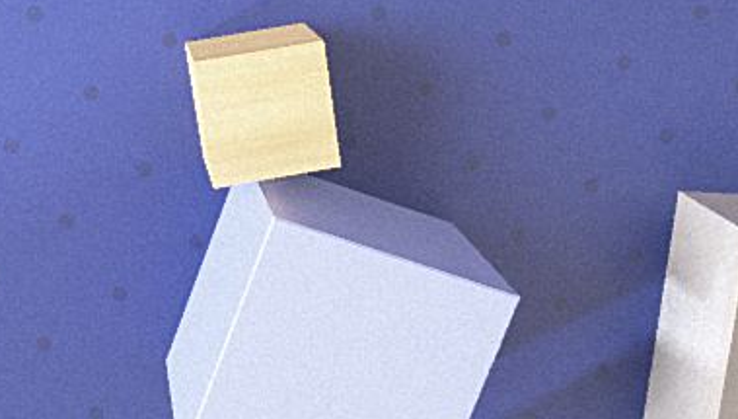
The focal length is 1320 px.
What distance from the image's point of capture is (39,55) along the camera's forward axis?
29.6 centimetres

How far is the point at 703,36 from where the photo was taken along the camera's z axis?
1.072ft

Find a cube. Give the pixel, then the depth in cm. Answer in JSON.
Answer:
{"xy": [263, 104], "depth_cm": 28.1}

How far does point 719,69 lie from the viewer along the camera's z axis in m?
0.330

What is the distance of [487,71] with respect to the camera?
318 millimetres

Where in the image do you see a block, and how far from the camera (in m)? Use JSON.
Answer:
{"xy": [335, 347], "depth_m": 0.270}

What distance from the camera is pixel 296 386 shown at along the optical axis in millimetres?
271

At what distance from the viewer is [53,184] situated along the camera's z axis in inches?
11.99

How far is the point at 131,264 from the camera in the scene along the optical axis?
0.313 metres
